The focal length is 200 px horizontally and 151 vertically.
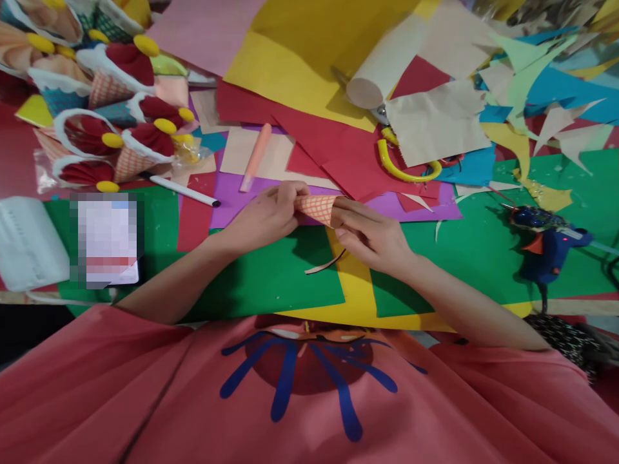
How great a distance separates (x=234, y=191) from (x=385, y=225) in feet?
0.67

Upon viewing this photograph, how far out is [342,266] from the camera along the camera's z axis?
277 mm

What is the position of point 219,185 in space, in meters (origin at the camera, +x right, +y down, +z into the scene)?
(-0.122, -0.083, 0.277)

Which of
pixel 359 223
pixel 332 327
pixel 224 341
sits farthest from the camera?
pixel 332 327

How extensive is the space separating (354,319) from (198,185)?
32.7 cm

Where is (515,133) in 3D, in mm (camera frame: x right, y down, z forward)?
(278, -177, 280)

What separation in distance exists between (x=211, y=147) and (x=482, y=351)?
0.48m

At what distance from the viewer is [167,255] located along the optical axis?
28.0 cm

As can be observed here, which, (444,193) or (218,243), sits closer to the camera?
(218,243)

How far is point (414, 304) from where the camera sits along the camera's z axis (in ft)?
0.94

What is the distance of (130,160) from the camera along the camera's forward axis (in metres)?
0.23

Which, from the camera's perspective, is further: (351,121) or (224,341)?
(351,121)

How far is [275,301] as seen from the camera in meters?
0.28

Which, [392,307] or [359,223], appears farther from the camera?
[392,307]

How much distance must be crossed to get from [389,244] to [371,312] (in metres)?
0.16

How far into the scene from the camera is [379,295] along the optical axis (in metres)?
0.28

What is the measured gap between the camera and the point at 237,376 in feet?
0.56

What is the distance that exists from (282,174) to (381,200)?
0.464 feet

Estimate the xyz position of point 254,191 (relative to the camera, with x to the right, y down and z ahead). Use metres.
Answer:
(-0.075, -0.074, 0.277)

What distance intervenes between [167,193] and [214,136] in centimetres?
12.1

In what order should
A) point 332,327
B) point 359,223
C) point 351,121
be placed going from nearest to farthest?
point 359,223 < point 351,121 < point 332,327

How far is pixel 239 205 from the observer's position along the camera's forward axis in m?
0.28

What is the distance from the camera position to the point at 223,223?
278mm
